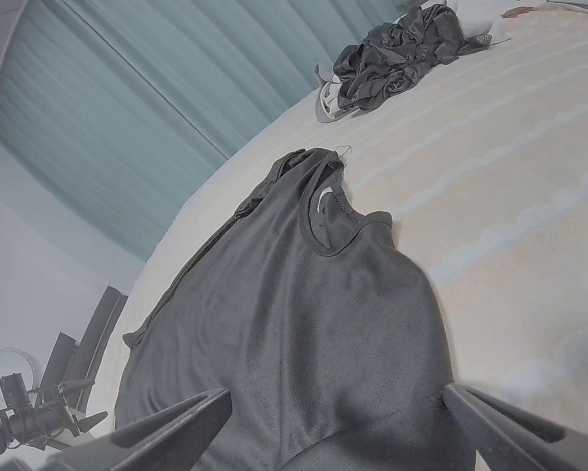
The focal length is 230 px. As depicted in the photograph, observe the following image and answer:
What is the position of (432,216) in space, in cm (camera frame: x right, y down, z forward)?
(10.2, -1.7, 15.5)

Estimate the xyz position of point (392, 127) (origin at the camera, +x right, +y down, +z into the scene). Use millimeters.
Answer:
(129, -153, 294)

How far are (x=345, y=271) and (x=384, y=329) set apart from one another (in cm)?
6.2

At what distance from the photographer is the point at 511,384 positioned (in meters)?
0.06

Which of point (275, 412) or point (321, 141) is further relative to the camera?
point (321, 141)

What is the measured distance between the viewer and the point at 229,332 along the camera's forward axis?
236 millimetres

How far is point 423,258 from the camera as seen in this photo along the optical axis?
139 millimetres

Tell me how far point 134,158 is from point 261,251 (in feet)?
6.85

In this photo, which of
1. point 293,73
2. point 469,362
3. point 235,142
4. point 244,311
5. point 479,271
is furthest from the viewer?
point 235,142

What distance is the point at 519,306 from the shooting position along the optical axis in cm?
7.9

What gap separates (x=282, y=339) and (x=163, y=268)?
689 mm

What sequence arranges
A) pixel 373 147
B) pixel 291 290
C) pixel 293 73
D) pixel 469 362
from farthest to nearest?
pixel 293 73 → pixel 373 147 → pixel 291 290 → pixel 469 362

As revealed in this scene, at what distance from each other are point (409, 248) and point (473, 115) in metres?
0.18

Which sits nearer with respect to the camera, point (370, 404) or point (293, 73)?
point (370, 404)

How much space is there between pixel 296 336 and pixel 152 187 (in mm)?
2270

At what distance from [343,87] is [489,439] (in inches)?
19.51

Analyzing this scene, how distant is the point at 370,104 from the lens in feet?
1.26

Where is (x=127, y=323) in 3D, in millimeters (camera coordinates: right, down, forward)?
(-605, 283, 714)

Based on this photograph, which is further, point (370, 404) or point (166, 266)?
point (166, 266)

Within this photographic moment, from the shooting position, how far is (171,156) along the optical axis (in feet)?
5.85

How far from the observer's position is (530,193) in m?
0.11

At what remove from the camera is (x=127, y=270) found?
2358mm

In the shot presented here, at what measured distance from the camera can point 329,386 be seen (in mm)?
121
